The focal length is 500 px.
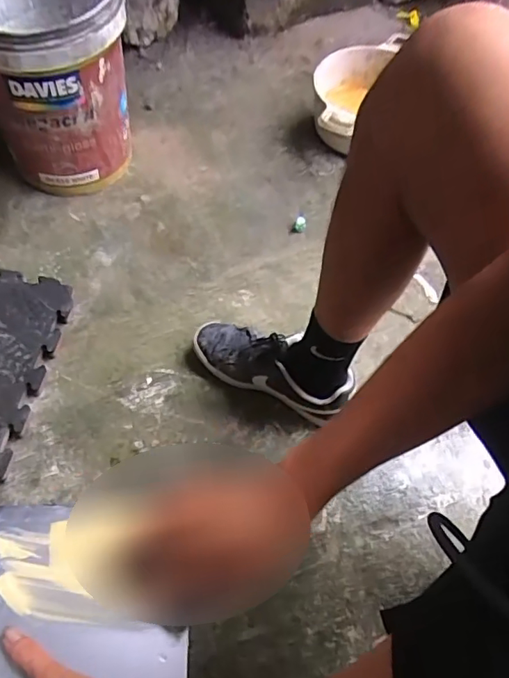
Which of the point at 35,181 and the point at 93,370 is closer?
the point at 93,370

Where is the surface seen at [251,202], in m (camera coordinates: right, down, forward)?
(-0.016, -0.266, 1.145)

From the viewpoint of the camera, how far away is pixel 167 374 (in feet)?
2.860

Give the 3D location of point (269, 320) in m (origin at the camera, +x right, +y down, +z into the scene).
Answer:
(0.022, -0.019, 0.963)

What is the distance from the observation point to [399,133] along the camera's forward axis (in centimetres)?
48.2

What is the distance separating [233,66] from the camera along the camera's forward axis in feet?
4.787

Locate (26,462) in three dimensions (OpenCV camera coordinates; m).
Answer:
(-0.366, 0.201, 0.749)

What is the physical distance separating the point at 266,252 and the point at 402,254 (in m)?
0.524

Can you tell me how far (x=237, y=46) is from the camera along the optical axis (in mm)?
1506

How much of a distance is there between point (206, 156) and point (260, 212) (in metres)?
0.211

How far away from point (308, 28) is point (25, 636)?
1.615 metres

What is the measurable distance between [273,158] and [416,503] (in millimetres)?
818

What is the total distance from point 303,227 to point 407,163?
625mm

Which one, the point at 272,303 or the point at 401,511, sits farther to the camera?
the point at 272,303

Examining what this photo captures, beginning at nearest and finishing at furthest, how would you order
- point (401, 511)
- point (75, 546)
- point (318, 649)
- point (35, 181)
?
point (75, 546) → point (318, 649) → point (401, 511) → point (35, 181)

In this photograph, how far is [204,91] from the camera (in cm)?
138.1

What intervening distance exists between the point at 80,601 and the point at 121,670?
7.0 cm

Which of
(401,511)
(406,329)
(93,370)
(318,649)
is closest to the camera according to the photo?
(318,649)

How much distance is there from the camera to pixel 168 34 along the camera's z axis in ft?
4.905

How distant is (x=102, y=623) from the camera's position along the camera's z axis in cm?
40.0

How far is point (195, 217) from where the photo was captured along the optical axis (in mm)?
1112

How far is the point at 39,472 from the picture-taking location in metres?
0.740

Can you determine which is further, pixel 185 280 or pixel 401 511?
pixel 185 280
